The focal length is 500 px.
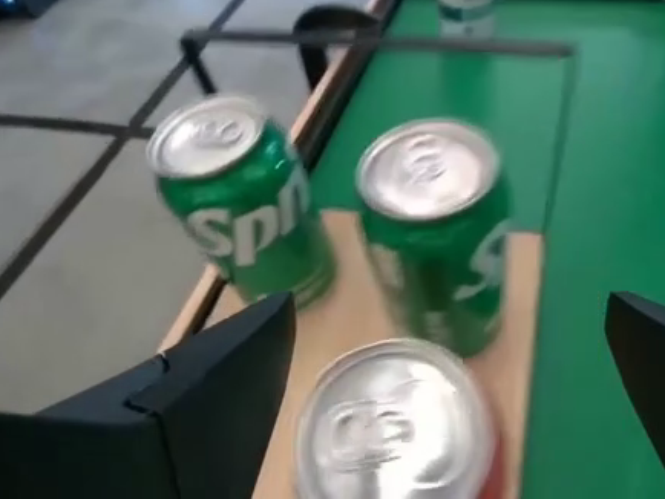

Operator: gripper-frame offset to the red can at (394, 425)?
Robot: Left: 0.013 meters, then down: 0.042 meters, then forward: 0.013 meters
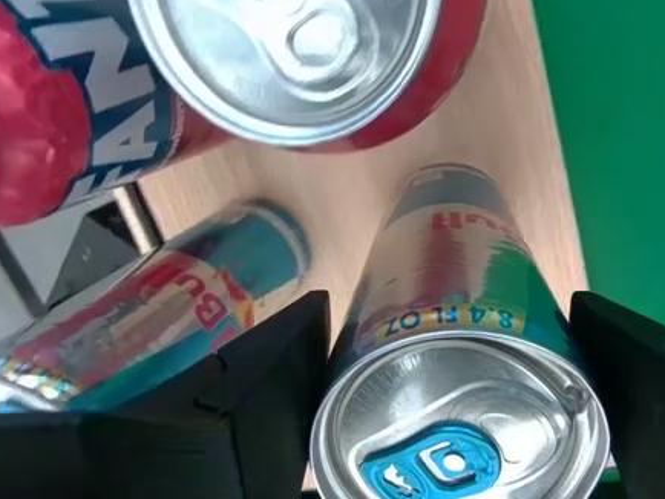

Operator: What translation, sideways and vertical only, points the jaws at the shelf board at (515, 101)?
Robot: Right: 0.037 meters, then up: 0.033 meters
